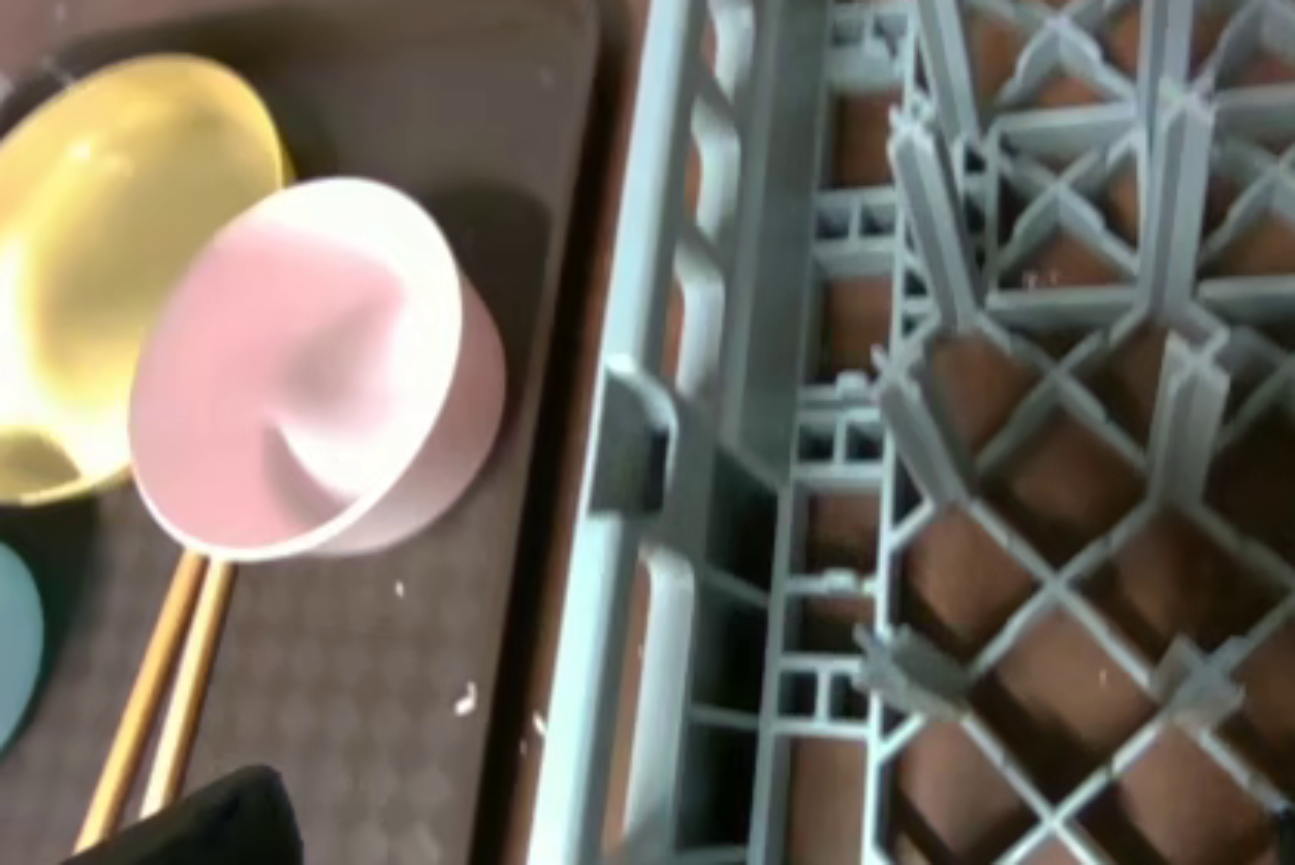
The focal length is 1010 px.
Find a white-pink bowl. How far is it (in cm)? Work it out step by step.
Position in the image: (320, 367)
Edge pixels: (139, 380), (500, 354)
Size in the image = sqrt((500 - 139)**2 + (380 - 354)**2) = 362 px
Real size ~ 11.5 cm
Distance = focal length * real size / size in the image = 1010 * 11.5 / 362 = 32.1 cm
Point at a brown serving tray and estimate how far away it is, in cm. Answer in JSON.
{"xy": [422, 72], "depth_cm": 38.1}
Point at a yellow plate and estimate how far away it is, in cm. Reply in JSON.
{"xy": [113, 181], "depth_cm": 41.5}
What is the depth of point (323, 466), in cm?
33.6
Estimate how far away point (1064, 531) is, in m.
0.259
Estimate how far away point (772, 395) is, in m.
0.263
